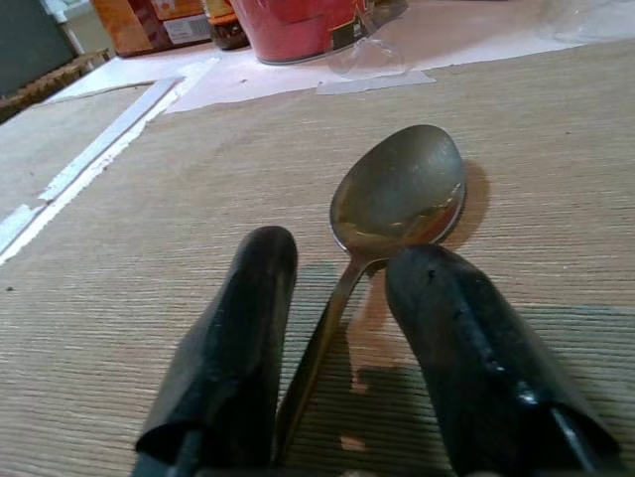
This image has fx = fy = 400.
(1) How far from the camera would you say point x=60, y=141 is?
Solution: 0.302 m.
(2) Work out how far point x=70, y=421 is from the camera's viewpoint.
Solution: 0.107 m.
(3) Work out how far point x=5, y=323 is from point x=70, y=421.
Solution: 0.066 m.
(4) Of the two, point x=49, y=388 and point x=179, y=120, which is closest to the camera?
Solution: Point x=49, y=388.
(5) Which has the larger distance to the camera, point x=5, y=323 or point x=100, y=195?
Solution: Point x=100, y=195.
(6) distance from camera to point x=519, y=212?
Solution: 0.125 m.
